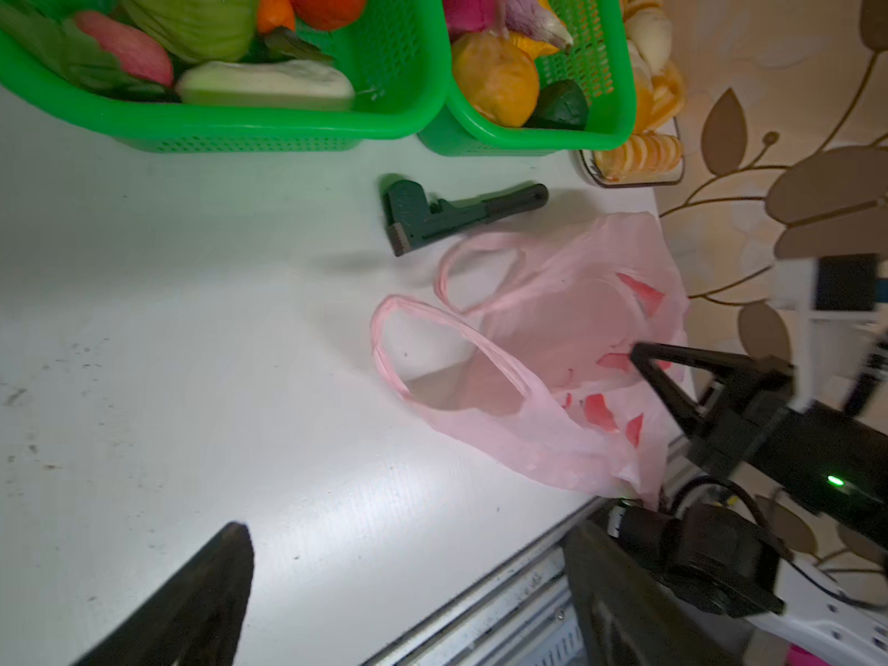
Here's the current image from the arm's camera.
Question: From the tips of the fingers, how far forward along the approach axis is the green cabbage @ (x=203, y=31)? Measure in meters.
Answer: roughly 0.226 meters

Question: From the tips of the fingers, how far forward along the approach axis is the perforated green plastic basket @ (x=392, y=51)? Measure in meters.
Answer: roughly 0.302 meters

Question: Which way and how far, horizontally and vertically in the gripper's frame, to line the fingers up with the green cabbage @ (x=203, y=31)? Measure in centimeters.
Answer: left 12.7 centimeters, up 14.1 centimeters

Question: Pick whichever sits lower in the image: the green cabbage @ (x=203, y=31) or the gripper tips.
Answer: the gripper tips

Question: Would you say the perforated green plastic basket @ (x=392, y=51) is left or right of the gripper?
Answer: left

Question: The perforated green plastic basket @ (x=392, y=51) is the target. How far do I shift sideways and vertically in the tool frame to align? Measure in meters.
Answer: left 0.011 meters, up 0.143 meters

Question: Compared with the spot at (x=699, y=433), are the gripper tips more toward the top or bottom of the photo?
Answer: bottom

